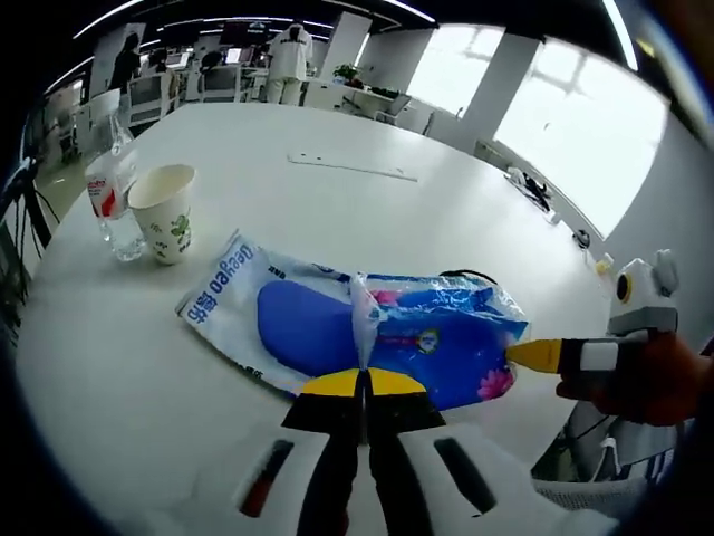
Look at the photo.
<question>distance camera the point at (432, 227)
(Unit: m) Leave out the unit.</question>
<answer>0.382</answer>
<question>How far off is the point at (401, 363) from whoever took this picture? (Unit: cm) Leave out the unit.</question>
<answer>13.3</answer>
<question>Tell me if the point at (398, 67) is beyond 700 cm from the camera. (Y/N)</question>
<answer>N</answer>
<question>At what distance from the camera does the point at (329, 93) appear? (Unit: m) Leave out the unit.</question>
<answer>2.437</answer>
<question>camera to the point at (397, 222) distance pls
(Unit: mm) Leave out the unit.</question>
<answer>353</answer>
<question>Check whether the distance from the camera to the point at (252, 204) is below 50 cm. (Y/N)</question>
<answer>Y</answer>
